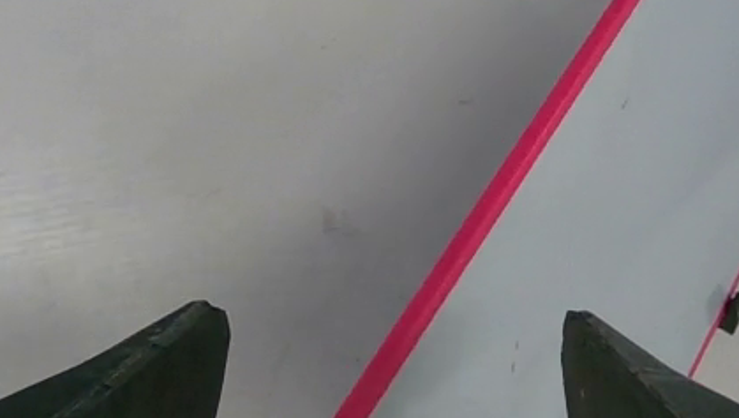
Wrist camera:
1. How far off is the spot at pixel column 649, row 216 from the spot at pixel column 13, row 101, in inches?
About 10.5 inches.
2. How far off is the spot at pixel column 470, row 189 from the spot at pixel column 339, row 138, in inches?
About 3.1 inches.
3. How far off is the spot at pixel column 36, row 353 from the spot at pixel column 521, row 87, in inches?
About 11.1 inches.
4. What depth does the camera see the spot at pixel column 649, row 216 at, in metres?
I'd estimate 0.307 metres.
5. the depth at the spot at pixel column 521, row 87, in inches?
Roughly 17.1 inches.
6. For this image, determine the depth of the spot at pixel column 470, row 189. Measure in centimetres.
The spot at pixel column 470, row 189 sits about 41.4 centimetres away.
